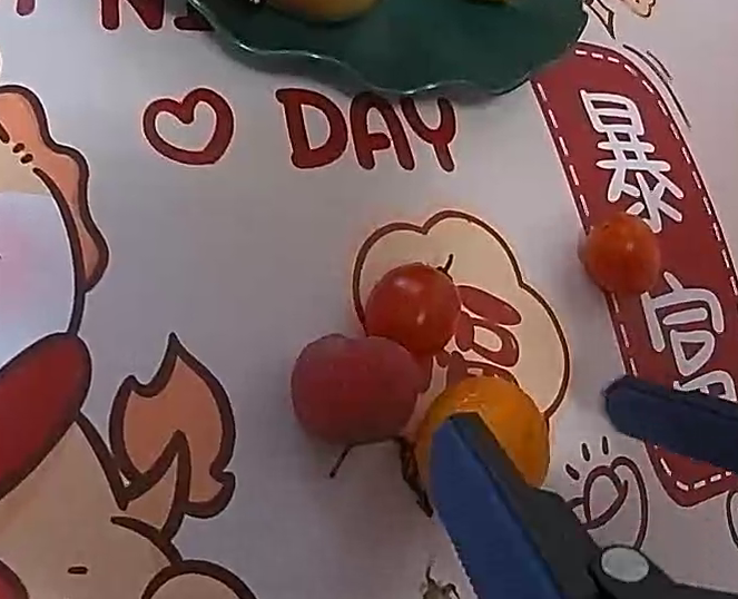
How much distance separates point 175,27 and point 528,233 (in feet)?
0.478

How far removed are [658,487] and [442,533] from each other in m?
0.095

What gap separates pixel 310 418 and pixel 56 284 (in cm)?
7.8

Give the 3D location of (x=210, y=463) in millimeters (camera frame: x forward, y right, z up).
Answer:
(174, -40, -44)

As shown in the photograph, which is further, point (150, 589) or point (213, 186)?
point (213, 186)

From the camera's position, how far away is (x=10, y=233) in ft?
0.564

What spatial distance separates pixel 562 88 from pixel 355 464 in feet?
0.620

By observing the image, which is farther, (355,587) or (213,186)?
(213,186)

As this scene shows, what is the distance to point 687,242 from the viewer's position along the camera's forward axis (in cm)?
28.5

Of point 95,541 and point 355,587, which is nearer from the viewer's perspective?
point 95,541

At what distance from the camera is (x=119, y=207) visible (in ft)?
0.616

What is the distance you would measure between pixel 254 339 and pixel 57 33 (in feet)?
0.401

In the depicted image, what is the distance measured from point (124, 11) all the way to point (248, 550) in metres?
0.180

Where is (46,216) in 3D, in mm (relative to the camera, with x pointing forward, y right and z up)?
(178, -91, 23)

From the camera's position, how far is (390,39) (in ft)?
0.800

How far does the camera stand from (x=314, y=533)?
17.9cm

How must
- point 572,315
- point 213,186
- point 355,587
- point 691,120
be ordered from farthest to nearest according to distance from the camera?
point 691,120, point 572,315, point 213,186, point 355,587

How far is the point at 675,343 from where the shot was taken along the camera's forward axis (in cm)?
26.0

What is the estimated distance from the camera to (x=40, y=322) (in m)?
0.168

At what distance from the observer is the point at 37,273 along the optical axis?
0.563ft

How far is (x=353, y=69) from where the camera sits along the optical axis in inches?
7.98

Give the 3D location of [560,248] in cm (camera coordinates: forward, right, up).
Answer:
(25.0, 7.2, 1.8)

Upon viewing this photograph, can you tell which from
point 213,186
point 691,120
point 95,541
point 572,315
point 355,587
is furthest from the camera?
point 691,120
